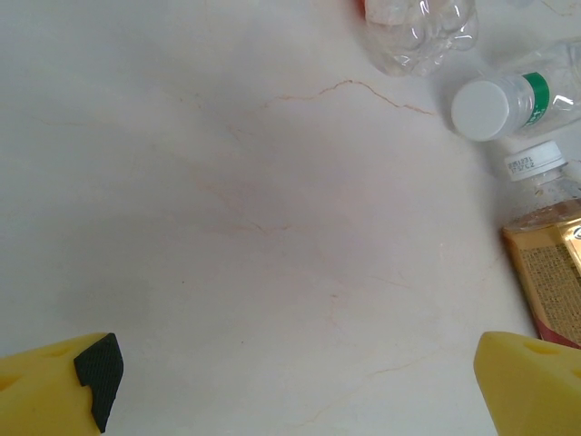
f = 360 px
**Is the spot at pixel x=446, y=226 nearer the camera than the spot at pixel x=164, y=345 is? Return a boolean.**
False

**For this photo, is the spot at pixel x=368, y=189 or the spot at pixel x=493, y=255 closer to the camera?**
The spot at pixel x=368, y=189.

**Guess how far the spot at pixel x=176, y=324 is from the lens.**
0.144 m.

